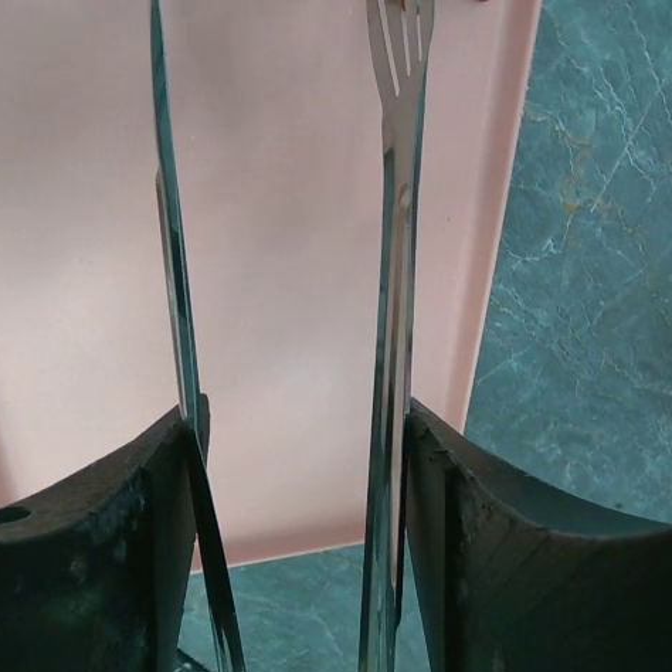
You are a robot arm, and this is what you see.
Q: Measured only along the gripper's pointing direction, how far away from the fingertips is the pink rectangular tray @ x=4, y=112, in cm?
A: 9.1 cm
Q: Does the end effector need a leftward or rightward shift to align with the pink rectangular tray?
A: left
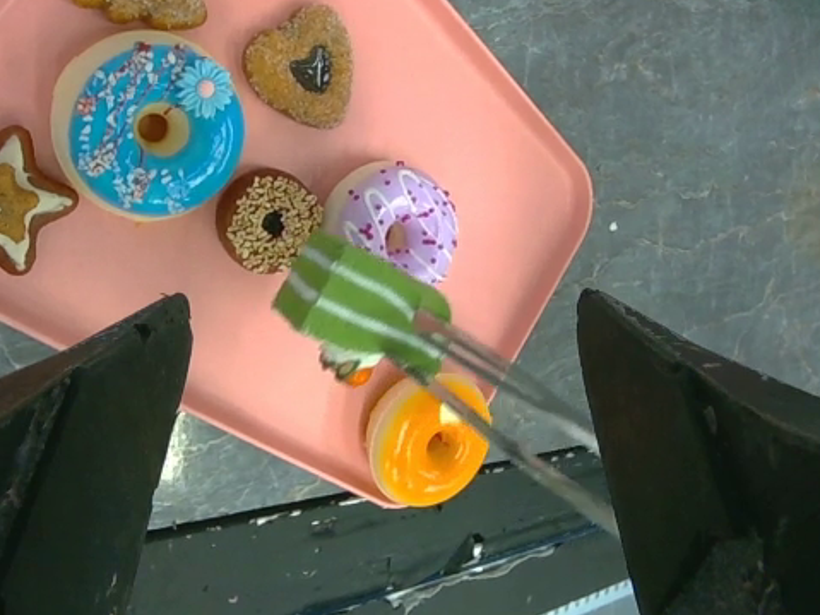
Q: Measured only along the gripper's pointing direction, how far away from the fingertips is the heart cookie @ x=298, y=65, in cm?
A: 15.3 cm
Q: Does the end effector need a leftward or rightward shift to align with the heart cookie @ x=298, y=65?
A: left
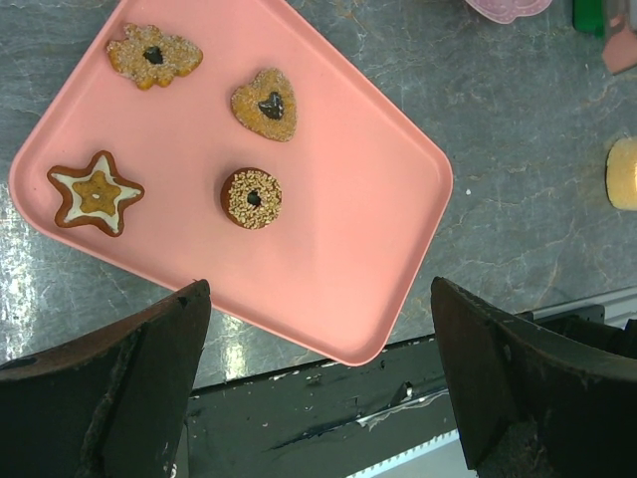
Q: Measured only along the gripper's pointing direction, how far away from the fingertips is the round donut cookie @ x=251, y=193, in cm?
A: 12.7 cm
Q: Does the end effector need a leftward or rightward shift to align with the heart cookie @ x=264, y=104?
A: left
